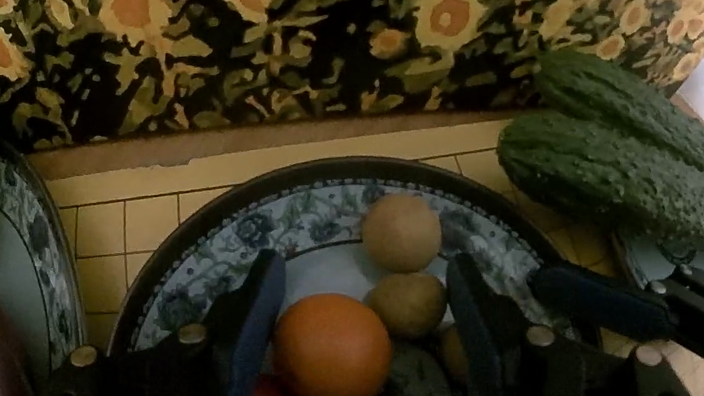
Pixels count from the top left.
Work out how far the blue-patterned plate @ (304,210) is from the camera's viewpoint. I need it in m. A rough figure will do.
0.13m.

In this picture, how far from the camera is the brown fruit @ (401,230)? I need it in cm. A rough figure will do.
12cm.

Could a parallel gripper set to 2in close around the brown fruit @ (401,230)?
Yes.

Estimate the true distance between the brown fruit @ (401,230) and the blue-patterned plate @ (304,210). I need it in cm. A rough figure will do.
4cm.

